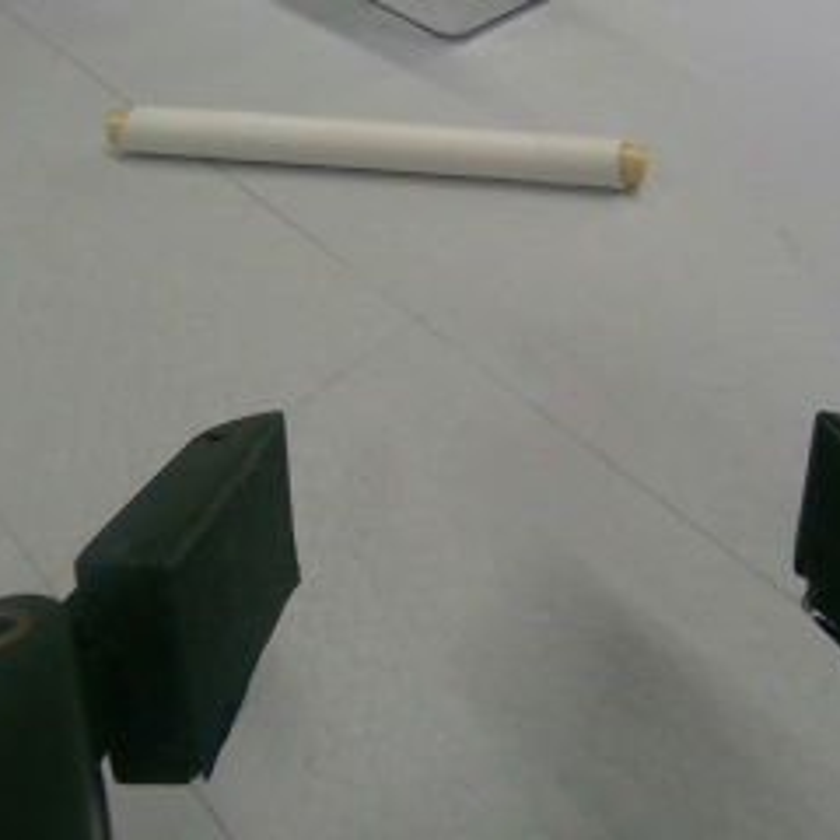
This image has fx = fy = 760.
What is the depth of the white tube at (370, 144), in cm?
20.5
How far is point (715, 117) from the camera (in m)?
0.227
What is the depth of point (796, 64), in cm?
24.5
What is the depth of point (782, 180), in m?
0.209
